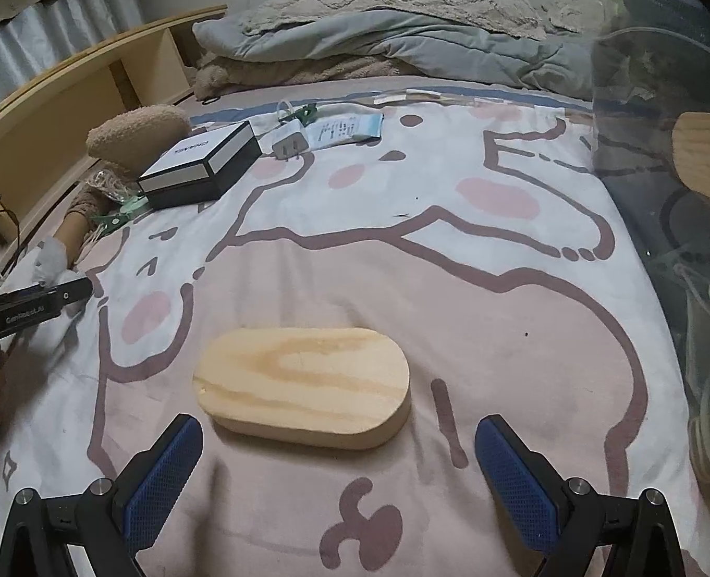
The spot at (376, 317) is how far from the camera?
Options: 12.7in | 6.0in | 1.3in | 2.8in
6.0in
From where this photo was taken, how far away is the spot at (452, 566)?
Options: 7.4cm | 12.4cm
7.4cm
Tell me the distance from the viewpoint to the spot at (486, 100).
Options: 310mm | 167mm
310mm
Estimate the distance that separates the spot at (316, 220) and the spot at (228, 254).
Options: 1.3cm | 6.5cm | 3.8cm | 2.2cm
6.5cm
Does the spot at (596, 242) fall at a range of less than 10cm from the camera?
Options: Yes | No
No
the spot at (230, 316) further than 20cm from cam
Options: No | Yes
No
